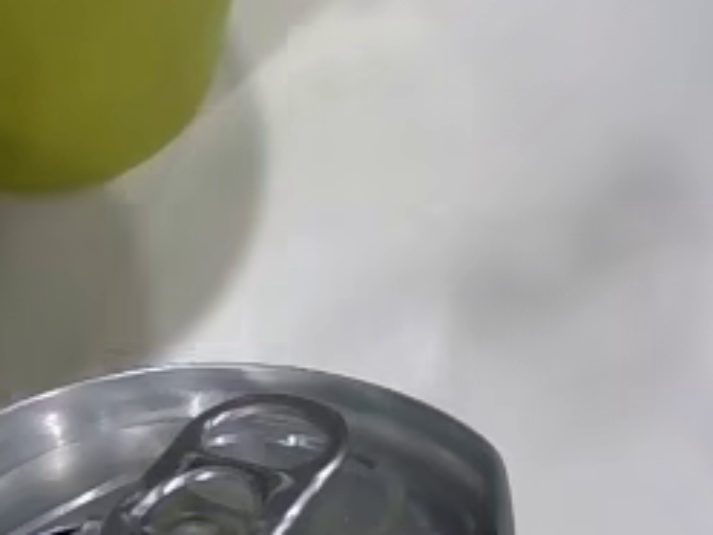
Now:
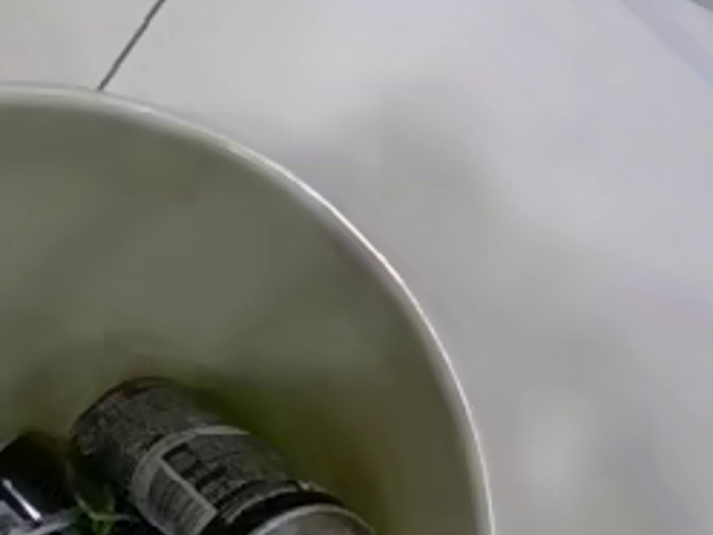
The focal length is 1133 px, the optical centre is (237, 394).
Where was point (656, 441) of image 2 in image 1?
out of view
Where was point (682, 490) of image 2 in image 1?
out of view
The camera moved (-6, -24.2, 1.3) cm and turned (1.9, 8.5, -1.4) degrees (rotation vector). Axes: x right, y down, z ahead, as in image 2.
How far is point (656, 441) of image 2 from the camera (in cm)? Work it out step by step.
In image 1: out of view, so can't triangulate
Depth ≈ 54.1 cm
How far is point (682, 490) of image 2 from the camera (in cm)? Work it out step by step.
In image 1: out of view, so can't triangulate
Depth ≈ 53.5 cm
